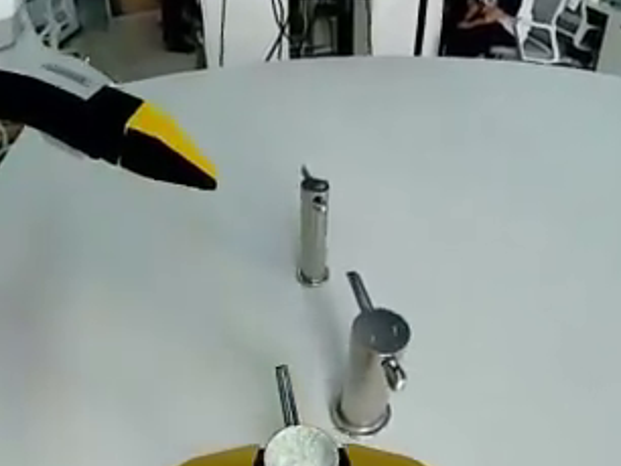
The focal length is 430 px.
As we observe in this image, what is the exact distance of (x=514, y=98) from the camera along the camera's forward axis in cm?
49.0

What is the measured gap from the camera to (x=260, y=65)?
1.752 ft

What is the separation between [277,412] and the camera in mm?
179

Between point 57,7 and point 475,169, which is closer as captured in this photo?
point 475,169

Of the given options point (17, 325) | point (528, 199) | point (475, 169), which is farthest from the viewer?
point (475, 169)

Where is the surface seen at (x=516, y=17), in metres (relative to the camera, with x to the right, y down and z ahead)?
(1.127, -1.177, 1.921)

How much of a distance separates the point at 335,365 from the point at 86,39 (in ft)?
16.348

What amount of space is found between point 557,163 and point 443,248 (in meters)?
0.200

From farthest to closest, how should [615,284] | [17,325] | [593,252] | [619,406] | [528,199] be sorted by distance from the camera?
[528,199]
[593,252]
[615,284]
[17,325]
[619,406]

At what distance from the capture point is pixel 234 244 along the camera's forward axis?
0.265m

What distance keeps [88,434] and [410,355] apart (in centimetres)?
16.1

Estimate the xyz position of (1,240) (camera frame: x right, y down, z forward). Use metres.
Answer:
(-0.234, 0.002, 0.265)

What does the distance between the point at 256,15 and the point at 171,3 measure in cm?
193.6

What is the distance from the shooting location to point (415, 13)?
6.001 ft

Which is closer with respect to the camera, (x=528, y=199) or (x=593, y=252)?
(x=593, y=252)

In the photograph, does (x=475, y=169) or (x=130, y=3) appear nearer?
(x=475, y=169)

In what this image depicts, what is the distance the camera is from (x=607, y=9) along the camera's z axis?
2490mm

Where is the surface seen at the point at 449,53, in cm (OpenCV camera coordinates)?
(75.6, -96.8, 208.7)

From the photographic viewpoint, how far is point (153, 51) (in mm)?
3284

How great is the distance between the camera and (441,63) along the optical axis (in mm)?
572

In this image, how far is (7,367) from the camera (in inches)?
7.22

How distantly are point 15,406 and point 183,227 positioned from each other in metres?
0.156

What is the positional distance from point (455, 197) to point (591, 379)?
0.167 m
